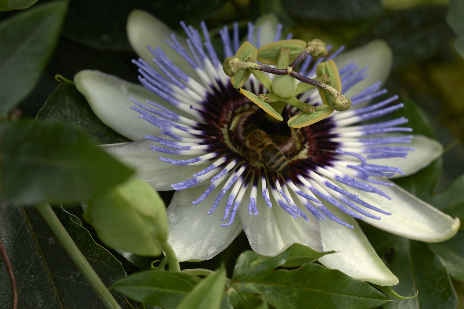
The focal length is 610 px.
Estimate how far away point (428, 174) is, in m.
0.13
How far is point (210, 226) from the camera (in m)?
0.10
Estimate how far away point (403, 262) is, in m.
0.12
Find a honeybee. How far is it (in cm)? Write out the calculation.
Position in the image: (266, 149)
Endpoints: (245, 128), (288, 171)
Apparent size = √((288 − 245)² + (171 − 128)²) = 61 px
True size ≈ 1.1 cm
Distance from the camera = focal length × true size / apparent size = 610 × 1.1 / 61 = 11.0 cm
